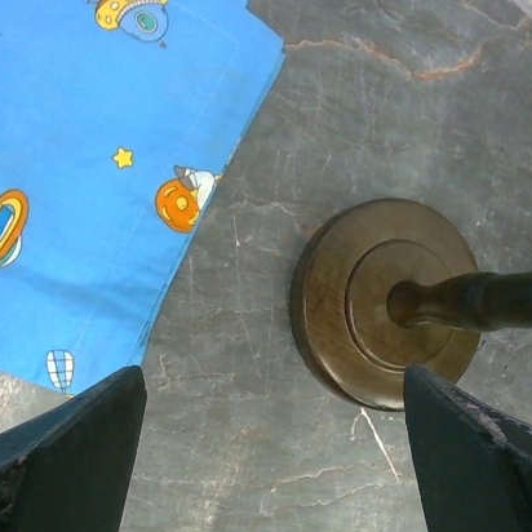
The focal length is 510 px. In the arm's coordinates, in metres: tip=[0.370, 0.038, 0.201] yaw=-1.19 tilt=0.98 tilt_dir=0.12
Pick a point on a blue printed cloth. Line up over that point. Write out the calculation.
Blue printed cloth: at (48, 142)
Going straight down, the gripper lands at: (170, 353)
Gap right in the image ≈ -0.073 m
Gap up in the image ≈ 0.122 m
Image right, in the arm's axes = (cos(yaw), sin(yaw)) = (cos(-1.19), sin(-1.19)) = (0.372, -0.928)
Image up, in the arm's axes = (-sin(yaw), cos(yaw)) = (0.928, 0.372)
Move = gap right * image right + gap up * image up = -0.073 * (0.372, -0.928) + 0.122 * (0.928, 0.372) = (0.086, 0.113) m
Target = tip + move = (0.370, 0.038) + (0.086, 0.113) = (0.456, 0.151) m
Length of the move = sqrt(0.086^2 + 0.113^2) = 0.142 m
Lined up before moving (within 0.02 m)? 0.142 >= 0.02, so no
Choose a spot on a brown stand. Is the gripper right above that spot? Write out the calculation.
Brown stand: at (390, 293)
Going straight down, the gripper lands at: (170, 353)
Gap right in the image ≈ 0.146 m
Gap up in the image ≈ 0.039 m
Image right, in the arm's axes = (cos(yaw), sin(yaw)) = (cos(-1.19), sin(-1.19)) = (0.372, -0.928)
Image up, in the arm's axes = (-sin(yaw), cos(yaw)) = (0.928, 0.372)
Move = gap right * image right + gap up * image up = 0.146 * (0.372, -0.928) + 0.039 * (0.928, 0.372) = (0.091, -0.121) m
Target = tip + move = (0.370, 0.038) + (0.091, -0.121) = (0.461, -0.083) m
Length of the move = sqrt(0.091^2 + (-0.121)^2) = 0.151 m
Lined up (within 0.02 m)? 0.151 >= 0.02, so no
